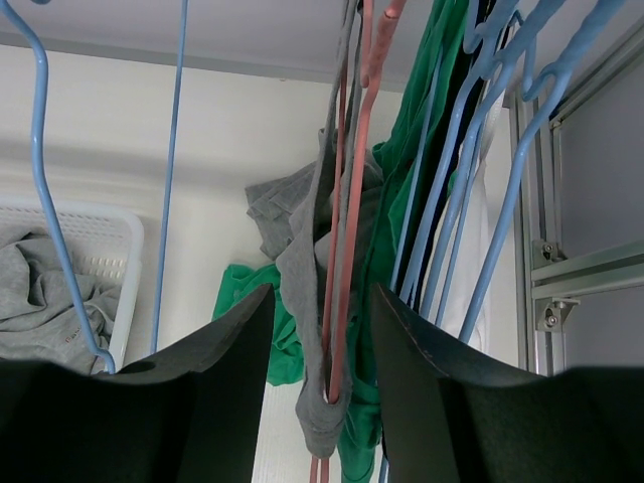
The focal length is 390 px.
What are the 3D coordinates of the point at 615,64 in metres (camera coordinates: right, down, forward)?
(0.397, -0.247, 0.529)

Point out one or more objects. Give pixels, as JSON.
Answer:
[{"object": "pink hanger", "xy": [354, 201]}]

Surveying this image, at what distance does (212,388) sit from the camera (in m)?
0.07

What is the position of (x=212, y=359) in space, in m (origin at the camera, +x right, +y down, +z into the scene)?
(-0.022, 0.023, 0.078)

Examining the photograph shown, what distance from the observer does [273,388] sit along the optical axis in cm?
50.8

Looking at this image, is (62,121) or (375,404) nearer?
(375,404)

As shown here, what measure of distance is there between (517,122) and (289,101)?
35.5 cm

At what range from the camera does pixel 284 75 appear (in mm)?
625

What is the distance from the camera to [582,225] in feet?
1.81

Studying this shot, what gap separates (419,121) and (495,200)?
361mm

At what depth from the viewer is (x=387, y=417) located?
0.364 feet

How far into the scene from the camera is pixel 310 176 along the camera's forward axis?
55.1cm

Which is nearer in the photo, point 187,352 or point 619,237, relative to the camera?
point 187,352

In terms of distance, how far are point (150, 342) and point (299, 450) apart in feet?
0.78

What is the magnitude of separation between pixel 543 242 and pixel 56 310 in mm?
618

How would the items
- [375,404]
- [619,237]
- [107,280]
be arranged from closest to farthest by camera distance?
[375,404] < [619,237] < [107,280]

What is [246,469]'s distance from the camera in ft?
0.34

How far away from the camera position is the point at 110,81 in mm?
607
